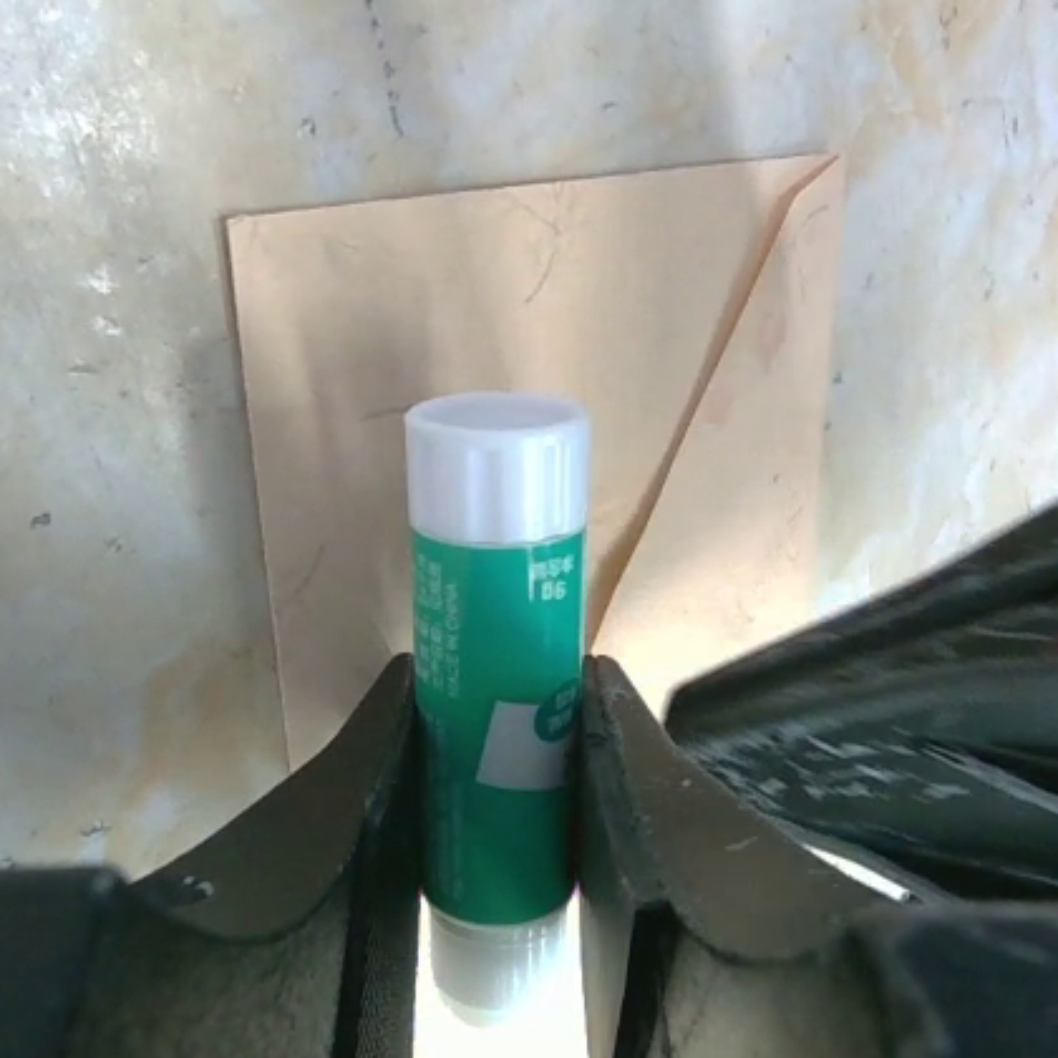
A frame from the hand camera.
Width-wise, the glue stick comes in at 0.7 inches.
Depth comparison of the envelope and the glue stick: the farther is the envelope.
